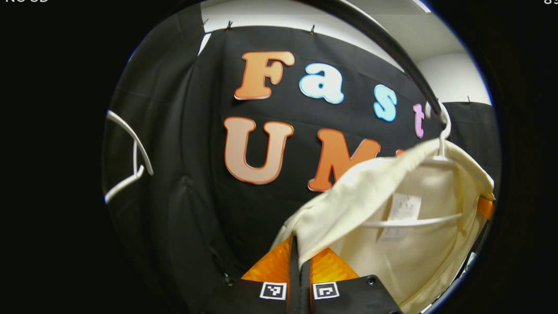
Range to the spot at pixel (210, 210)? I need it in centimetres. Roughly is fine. about 79cm
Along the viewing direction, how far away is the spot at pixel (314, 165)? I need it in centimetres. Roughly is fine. about 68cm
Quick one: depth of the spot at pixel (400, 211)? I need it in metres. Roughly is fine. about 0.15m
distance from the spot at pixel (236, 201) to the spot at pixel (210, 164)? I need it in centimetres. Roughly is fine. about 24cm
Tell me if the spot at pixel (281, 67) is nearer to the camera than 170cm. yes
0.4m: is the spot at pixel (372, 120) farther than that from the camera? yes
